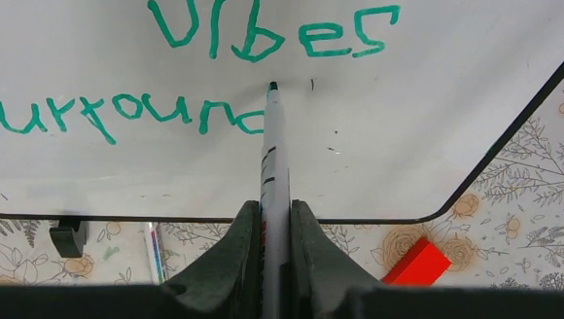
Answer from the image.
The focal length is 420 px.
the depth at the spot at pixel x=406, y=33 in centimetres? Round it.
16 cm.
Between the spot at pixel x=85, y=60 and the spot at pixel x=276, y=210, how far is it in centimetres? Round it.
10 cm.
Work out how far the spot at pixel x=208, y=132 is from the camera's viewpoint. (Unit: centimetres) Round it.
20 cm.
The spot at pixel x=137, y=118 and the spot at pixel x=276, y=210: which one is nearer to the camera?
The spot at pixel x=276, y=210.
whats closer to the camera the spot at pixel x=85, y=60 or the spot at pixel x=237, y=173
The spot at pixel x=85, y=60.
